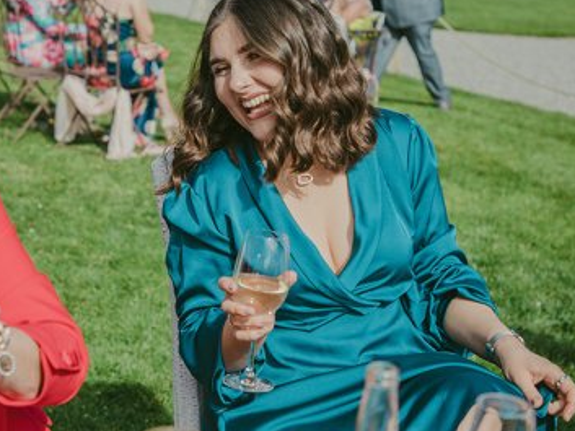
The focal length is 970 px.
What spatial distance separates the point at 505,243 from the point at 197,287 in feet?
15.6

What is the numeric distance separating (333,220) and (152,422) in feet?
6.04

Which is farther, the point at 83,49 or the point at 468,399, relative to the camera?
the point at 83,49

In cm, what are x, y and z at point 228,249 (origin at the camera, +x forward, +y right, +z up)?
(255, -15, -9)

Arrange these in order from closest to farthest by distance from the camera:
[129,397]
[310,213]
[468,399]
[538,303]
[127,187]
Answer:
[468,399] < [310,213] < [129,397] < [538,303] < [127,187]

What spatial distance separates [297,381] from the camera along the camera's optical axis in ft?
8.15

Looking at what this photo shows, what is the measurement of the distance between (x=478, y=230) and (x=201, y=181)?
4774mm

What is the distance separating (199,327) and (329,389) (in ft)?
1.17

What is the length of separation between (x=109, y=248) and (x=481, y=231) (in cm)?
269

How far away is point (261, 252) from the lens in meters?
2.07

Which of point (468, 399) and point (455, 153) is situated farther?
point (455, 153)

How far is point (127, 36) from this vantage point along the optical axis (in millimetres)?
8521

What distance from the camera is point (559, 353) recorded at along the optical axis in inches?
202

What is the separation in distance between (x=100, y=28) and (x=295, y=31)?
5923 mm

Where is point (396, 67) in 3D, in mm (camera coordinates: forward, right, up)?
(14337, 1598, 2178)

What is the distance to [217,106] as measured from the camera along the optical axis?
9.14ft

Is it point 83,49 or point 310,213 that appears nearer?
point 310,213

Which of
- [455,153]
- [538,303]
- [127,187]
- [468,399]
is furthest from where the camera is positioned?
[455,153]

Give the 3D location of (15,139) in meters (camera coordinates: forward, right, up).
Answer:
(8.55, -2.44, 0.69)

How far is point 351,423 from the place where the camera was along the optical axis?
2370 mm

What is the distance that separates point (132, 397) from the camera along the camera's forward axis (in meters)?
4.35

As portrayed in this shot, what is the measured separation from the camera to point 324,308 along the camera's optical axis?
2.55m

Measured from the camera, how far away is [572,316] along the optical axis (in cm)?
569
